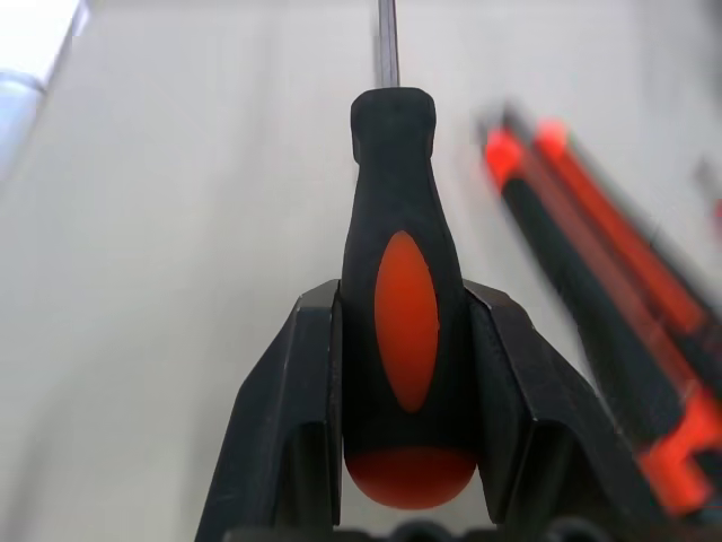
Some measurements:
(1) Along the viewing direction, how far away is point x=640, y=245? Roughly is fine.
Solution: Looks like 139 mm.
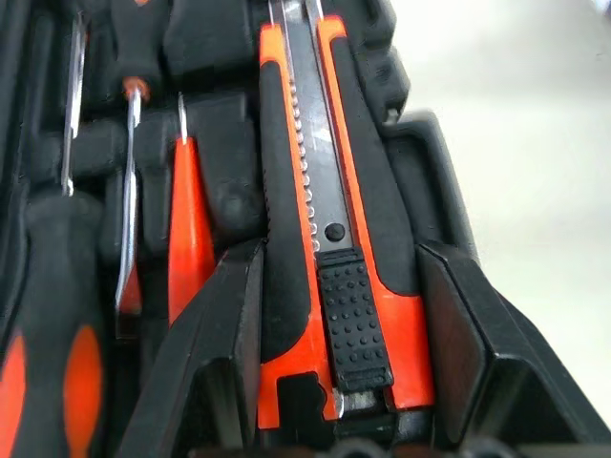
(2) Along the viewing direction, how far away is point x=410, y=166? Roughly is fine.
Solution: Looks like 108 mm.
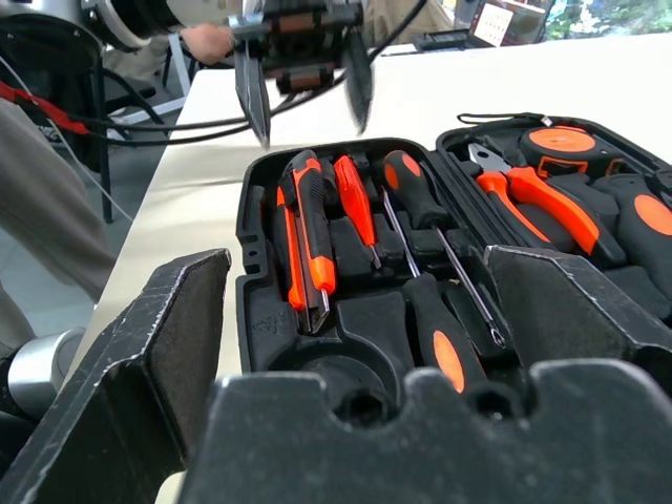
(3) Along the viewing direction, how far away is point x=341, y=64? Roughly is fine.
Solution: Looks like 256 mm.
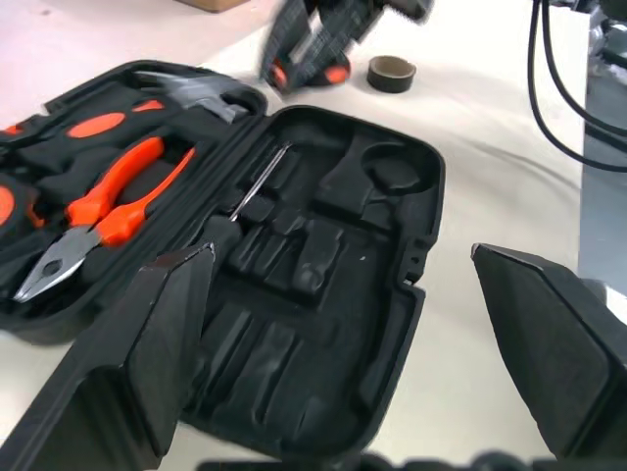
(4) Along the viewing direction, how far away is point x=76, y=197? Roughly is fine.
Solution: Looks like 225 mm.
